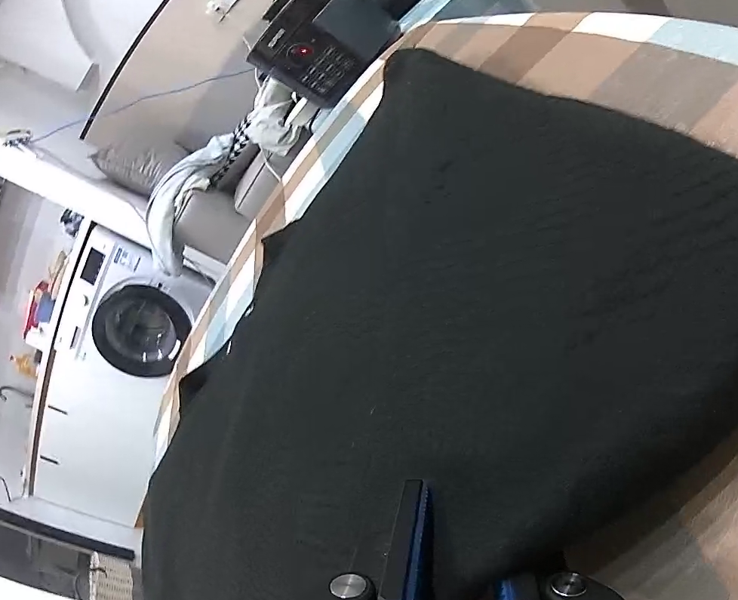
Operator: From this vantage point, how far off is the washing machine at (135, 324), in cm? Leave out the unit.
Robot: 191.9
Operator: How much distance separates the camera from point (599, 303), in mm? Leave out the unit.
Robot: 104
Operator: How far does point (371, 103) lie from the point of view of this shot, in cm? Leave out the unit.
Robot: 44.6
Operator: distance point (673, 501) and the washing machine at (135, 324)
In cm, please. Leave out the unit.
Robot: 216.0
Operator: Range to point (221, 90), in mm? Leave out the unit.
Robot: 2079
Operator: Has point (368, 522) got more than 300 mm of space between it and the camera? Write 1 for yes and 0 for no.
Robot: 0
